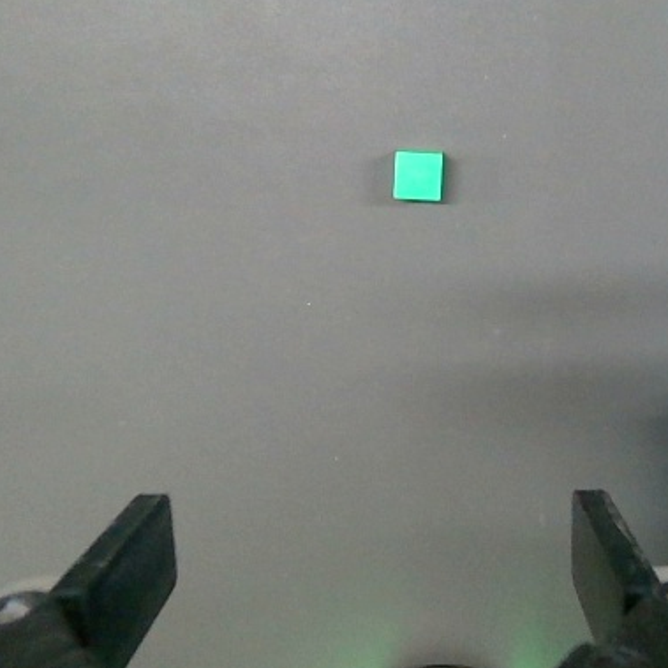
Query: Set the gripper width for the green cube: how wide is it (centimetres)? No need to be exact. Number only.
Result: 4
